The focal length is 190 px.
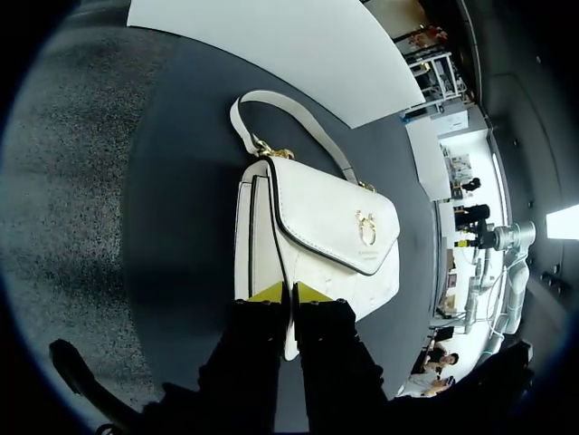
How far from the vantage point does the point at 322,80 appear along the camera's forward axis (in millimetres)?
192

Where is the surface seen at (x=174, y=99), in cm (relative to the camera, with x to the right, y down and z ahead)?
(-10.0, -10.2, 12.1)

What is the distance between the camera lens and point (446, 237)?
1.384m

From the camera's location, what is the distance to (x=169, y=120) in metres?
0.120

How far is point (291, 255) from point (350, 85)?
0.218 metres

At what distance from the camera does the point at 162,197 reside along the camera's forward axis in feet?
0.378

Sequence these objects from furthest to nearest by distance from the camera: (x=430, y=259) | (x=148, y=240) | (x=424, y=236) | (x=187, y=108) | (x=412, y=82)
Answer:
(x=430, y=259) → (x=424, y=236) → (x=412, y=82) → (x=187, y=108) → (x=148, y=240)

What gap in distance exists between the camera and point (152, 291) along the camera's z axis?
0.101 m

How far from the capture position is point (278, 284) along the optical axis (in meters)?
0.106

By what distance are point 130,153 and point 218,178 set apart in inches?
3.03

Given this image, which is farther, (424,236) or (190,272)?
(424,236)

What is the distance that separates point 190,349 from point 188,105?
0.202 metres

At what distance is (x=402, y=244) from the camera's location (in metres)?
0.416

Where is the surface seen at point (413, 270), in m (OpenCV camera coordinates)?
(0.389, 0.169, 0.489)

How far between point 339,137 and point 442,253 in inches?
70.32

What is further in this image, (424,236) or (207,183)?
(424,236)

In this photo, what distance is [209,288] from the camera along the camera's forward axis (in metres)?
0.129

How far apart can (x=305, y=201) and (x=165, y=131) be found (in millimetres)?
123

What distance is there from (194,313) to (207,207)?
0.082 metres

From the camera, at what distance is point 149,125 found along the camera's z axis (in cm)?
10.9

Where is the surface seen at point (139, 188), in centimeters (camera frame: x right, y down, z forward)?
(-10.5, -1.9, 10.4)

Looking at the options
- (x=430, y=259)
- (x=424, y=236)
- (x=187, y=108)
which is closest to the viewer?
(x=187, y=108)

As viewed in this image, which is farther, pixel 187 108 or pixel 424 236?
pixel 424 236
